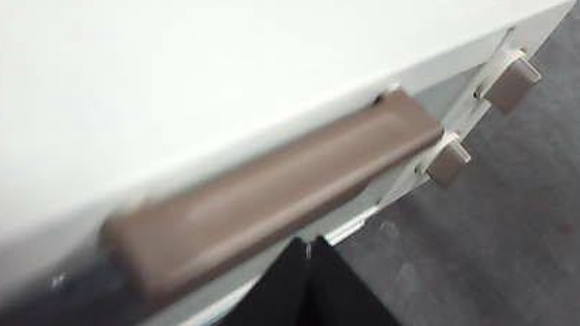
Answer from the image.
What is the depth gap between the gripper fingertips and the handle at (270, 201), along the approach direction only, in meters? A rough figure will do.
approximately 0.08 meters

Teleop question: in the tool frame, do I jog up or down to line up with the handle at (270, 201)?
down

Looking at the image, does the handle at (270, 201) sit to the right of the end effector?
no

